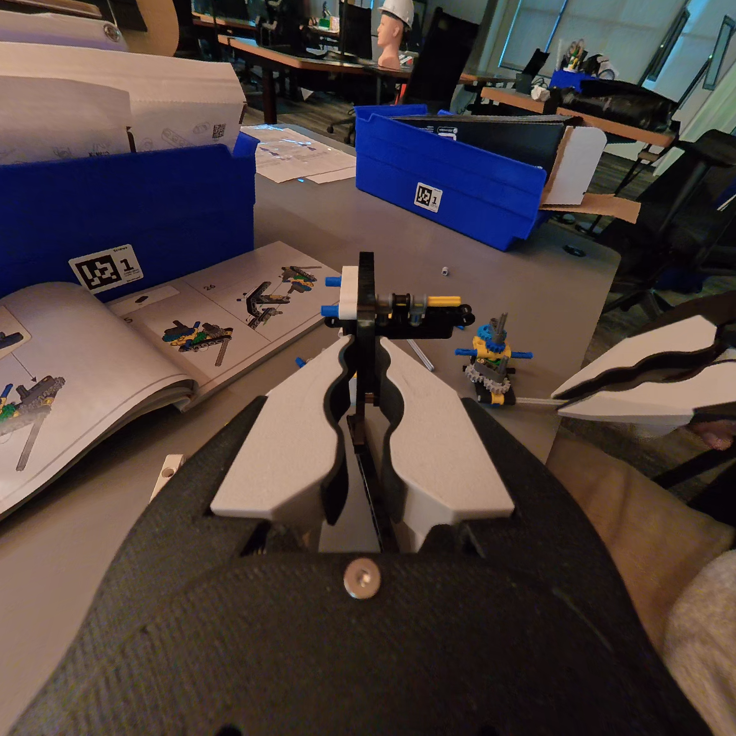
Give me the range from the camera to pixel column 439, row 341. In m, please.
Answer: 0.28 m
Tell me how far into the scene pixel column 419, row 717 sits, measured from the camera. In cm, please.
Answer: 4 cm
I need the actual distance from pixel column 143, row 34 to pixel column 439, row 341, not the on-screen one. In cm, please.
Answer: 42 cm
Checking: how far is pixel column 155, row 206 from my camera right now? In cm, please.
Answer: 23 cm
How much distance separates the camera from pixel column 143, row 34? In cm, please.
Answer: 30 cm
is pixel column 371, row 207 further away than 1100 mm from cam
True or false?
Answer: false
